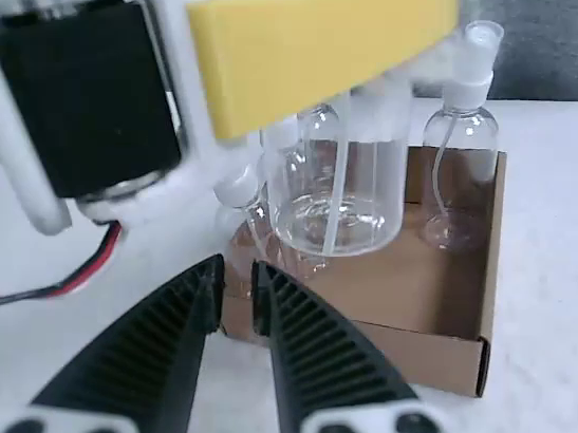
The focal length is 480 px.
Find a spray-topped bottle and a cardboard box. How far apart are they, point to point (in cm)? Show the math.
Spray-topped bottle: pixel (462, 132), depth ≈ 28.7 cm
Cardboard box: pixel (420, 299), depth ≈ 31.3 cm
Gap across the image ≈ 10.6 cm
Depth gap = 31.3 − 28.7 = 2.6 cm
Straight-line distance = √(gap across the image² + depth gap²) = √(10.6² + 2.6²) = 10.9 cm
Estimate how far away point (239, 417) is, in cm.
27.4
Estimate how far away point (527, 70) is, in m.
0.477
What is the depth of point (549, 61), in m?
0.464
